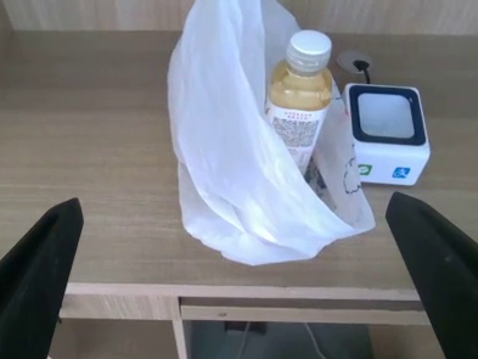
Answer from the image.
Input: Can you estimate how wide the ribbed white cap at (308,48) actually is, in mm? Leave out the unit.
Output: 37
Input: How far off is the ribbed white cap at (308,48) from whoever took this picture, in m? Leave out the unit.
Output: 0.36
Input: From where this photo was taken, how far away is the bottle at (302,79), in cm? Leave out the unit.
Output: 38
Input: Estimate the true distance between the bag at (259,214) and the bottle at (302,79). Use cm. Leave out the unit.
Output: 13
